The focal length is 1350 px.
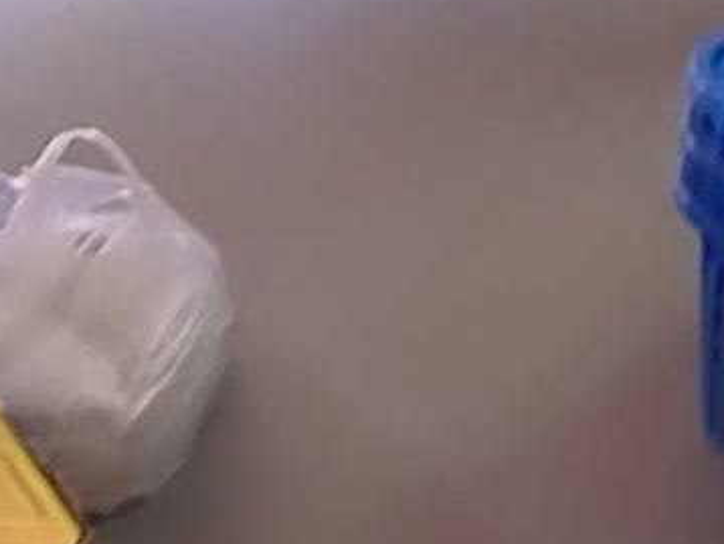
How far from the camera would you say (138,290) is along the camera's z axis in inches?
62.93

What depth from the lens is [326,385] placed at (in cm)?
195.7

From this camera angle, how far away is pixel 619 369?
1927mm

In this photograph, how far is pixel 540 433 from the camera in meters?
1.946

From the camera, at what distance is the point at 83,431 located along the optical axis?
5.187 feet

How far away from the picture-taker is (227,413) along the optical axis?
1.962 m

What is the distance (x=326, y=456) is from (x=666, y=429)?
0.496 m

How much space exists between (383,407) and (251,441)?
195mm

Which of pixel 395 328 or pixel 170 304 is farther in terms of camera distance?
pixel 395 328

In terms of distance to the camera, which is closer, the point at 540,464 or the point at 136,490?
the point at 136,490

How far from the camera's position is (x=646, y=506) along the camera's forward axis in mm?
1979

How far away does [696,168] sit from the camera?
134.4cm

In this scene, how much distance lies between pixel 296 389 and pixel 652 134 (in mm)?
654

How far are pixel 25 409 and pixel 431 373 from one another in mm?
612

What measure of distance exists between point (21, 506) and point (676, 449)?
1058 millimetres

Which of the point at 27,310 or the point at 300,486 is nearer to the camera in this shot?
the point at 27,310

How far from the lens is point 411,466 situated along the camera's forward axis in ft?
6.382

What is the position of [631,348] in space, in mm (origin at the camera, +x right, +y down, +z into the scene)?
(385, 110, 1917)

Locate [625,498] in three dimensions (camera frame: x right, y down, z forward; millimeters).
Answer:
(391, 335, 1979)

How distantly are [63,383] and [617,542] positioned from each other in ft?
2.860

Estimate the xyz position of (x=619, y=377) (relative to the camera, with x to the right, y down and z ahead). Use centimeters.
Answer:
(37.0, 15.1, 192.8)
